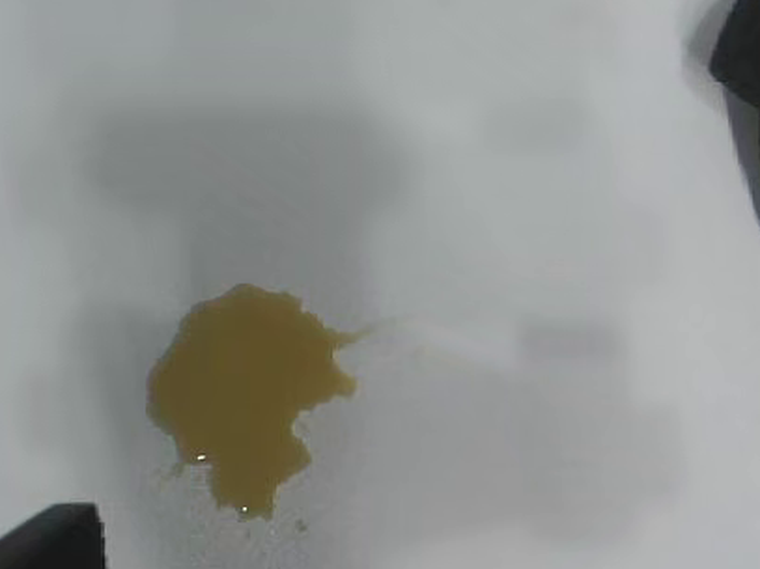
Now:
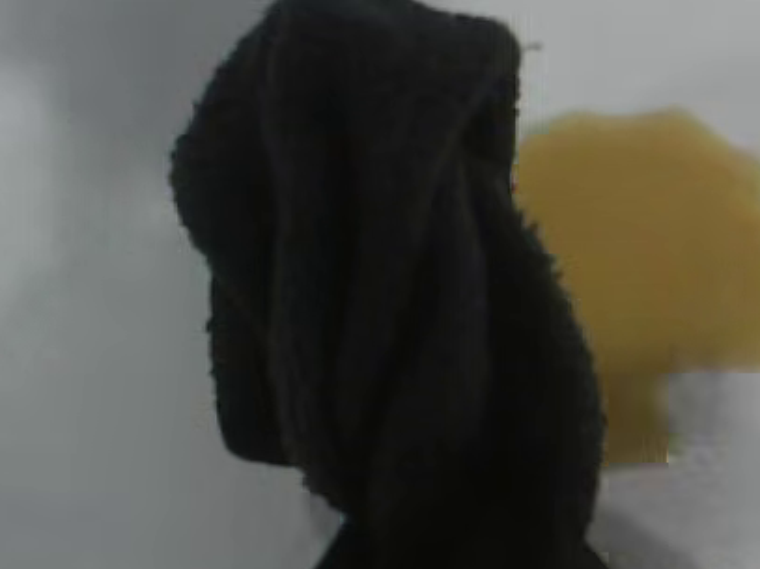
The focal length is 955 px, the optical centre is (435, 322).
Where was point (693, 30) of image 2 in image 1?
[211, 210]
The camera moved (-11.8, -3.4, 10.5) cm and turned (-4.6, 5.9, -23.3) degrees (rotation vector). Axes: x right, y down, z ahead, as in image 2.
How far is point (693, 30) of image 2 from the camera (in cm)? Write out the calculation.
Same point in image 1: (211, 210)
Lens distortion: small
With the camera's turn undone = (211, 210) rotated by (4.6, -5.9, 23.3) degrees = (184, 25)
Disparity in x = 184 − 693 = -509 px
Pixels from centre = 184 − 435 = -251 px
Depth = (focal length × move right − pixels from centre × move ahead) / disparity = (955 × (-11.8) − (-251) × 10.5) / (-509) = (-11269 − (-2635.5)) / (-509) = -8633.5 / (-509) = 17.0 cm
